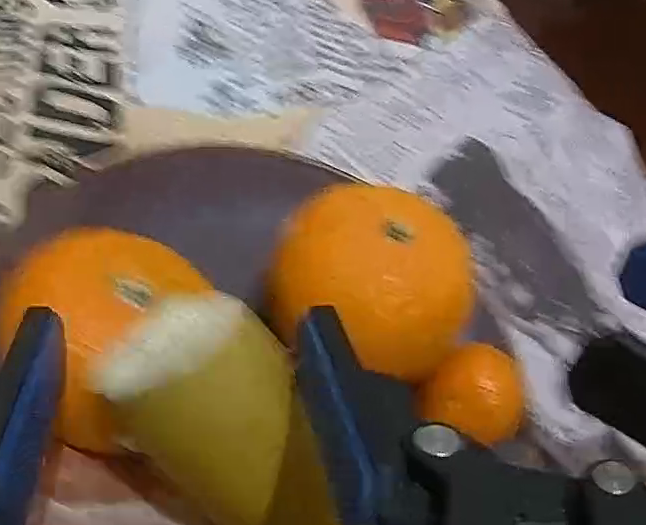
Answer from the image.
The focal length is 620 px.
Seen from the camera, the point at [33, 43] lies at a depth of 10.6 inches.
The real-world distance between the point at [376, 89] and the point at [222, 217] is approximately 5.4 inches.
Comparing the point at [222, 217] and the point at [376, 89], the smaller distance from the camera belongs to the point at [222, 217].
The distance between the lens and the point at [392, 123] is 11.6 inches.
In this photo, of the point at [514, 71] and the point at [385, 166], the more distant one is the point at [514, 71].
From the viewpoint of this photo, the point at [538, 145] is 13.3 inches away.
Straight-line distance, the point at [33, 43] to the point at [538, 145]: 11.1 inches.
